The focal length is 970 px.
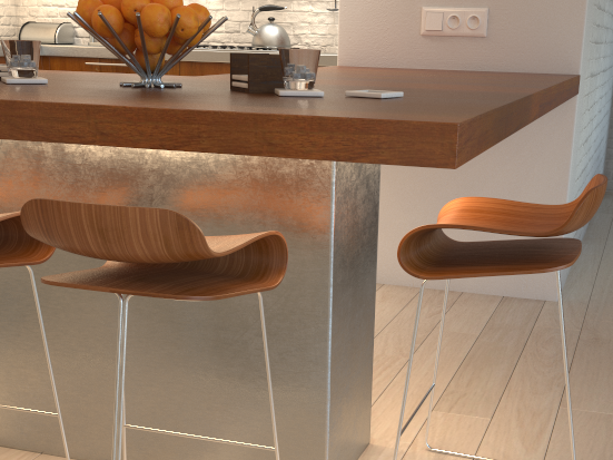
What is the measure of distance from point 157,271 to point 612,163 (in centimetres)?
576

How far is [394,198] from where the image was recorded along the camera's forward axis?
13.8 ft

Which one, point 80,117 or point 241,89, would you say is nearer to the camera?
point 80,117

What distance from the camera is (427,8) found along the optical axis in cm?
403

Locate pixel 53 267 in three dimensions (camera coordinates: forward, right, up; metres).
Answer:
(2.35, -0.61, -0.09)

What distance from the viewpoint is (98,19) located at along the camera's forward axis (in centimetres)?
221

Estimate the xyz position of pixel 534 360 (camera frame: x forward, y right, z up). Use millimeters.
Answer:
(3283, 783, -445)

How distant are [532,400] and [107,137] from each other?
1675 millimetres

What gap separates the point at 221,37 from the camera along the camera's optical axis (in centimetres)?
729

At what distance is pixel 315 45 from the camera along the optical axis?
7.06 meters

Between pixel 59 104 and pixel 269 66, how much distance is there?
22.1 inches

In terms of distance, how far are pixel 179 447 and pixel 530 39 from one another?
7.74 feet

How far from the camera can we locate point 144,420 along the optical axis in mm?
2347

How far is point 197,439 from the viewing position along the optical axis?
90.8 inches

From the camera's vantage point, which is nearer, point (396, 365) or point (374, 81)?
point (374, 81)

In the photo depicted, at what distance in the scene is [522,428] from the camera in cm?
268

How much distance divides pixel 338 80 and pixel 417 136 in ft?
4.35

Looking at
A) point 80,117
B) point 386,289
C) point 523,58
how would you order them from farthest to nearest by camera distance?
point 386,289 → point 523,58 → point 80,117

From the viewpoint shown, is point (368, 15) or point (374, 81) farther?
point (368, 15)

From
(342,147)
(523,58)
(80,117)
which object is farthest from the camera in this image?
(523,58)

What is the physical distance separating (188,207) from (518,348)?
1.65 metres

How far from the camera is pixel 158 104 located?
1814 millimetres

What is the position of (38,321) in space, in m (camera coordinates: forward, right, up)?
(2.40, -0.66, -0.23)
